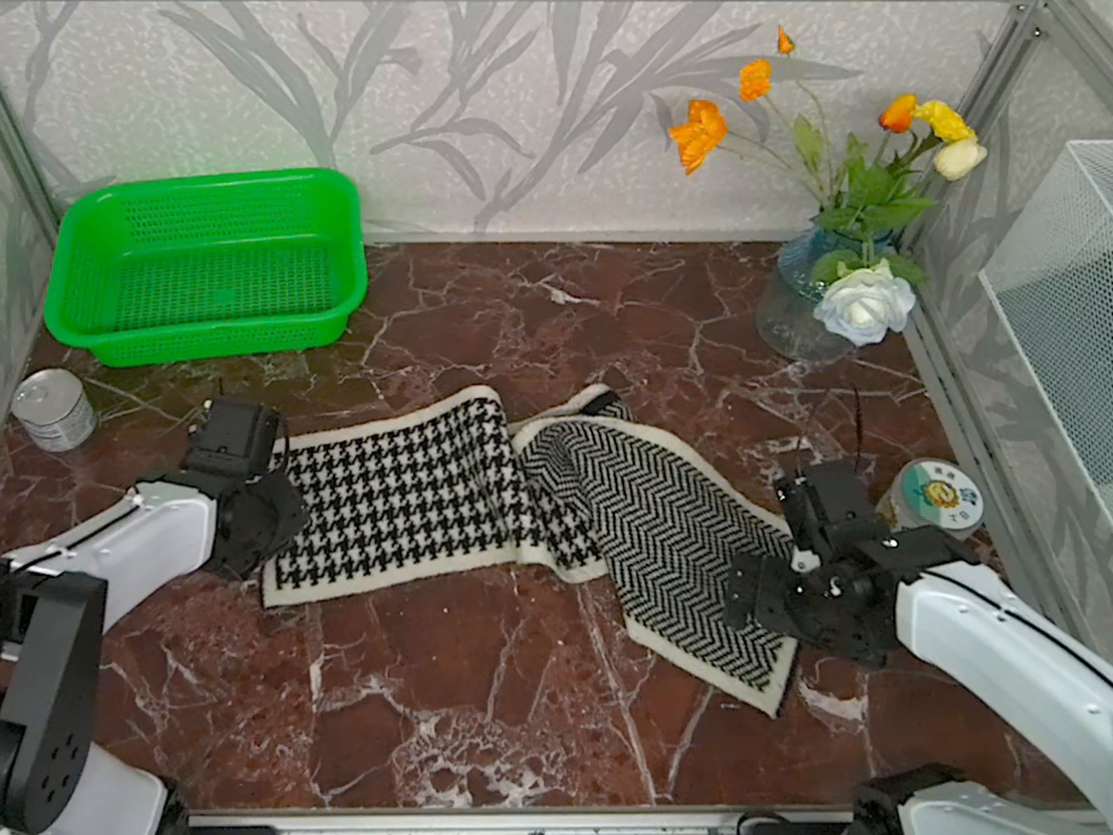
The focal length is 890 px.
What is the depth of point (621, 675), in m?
0.862
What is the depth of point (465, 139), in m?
1.158
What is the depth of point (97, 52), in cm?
105.2
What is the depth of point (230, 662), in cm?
87.1
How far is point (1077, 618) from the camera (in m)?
0.945
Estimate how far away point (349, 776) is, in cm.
80.7
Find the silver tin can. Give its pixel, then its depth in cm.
(56, 410), 98.7 cm
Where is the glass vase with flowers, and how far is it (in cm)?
(841, 274), 83.8 cm
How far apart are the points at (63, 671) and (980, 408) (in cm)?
108.7
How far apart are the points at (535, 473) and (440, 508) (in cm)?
11.0
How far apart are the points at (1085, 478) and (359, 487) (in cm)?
68.5
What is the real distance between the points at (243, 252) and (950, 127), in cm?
86.0
